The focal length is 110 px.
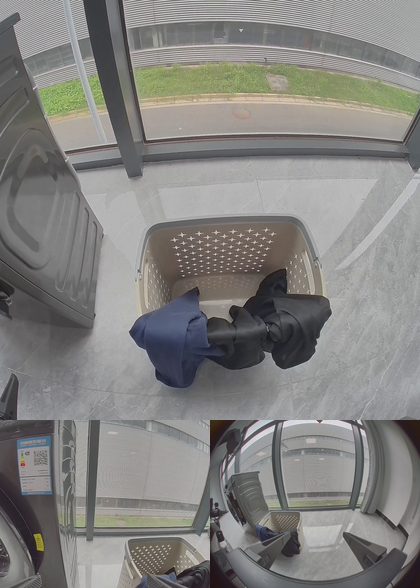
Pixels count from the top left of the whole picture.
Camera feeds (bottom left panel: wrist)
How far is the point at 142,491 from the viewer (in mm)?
1124

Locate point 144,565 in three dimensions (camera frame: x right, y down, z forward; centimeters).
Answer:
(24.2, 36.0, 60.1)

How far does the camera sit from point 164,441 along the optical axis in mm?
988

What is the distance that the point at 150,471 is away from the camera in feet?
3.501

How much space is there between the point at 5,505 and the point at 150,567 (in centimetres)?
76.4

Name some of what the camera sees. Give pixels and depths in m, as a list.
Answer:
- washing machine (13,497): 0.193 m

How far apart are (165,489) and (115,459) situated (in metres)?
0.628

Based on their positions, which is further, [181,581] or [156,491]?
[156,491]

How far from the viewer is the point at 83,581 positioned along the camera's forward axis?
601 mm

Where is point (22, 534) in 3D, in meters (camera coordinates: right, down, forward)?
(-0.184, 0.065, 0.207)

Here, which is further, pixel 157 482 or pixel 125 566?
pixel 157 482

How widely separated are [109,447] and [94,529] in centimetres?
78.6

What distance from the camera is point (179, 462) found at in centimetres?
108.2

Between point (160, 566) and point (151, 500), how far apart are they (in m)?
0.717

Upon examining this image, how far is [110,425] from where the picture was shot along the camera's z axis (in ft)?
2.864

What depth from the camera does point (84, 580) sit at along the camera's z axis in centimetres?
60.6

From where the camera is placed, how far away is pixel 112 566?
75.5 cm

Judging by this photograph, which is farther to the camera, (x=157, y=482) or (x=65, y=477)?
(x=157, y=482)
